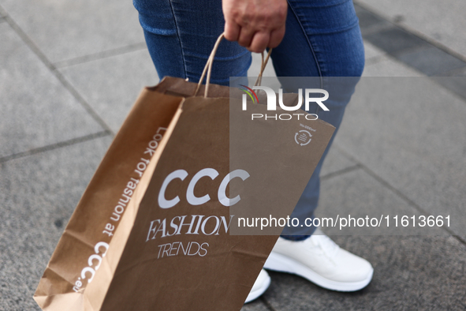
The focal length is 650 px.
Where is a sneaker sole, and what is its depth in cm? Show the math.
Location: (311, 275)
Endpoints: (266, 260), (363, 287)
Size in the image = sqrt((363 - 266)**2 + (287 - 260)**2) = 101 px
Real size ~ 22.9 cm
Depth = focal length * real size / size in the image = 650 * 22.9 / 101 = 147.4 cm
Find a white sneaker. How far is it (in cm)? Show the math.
Location: (321, 263)
Endpoints: (272, 250), (371, 276)
Size in the image = sqrt((371 - 272)**2 + (276 - 250)**2) = 102 px
Real size ~ 23.1 cm
Depth = focal length * real size / size in the image = 650 * 23.1 / 102 = 147.2 cm
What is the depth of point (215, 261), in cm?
114.7
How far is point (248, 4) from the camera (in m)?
1.035
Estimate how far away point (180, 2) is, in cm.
113.2
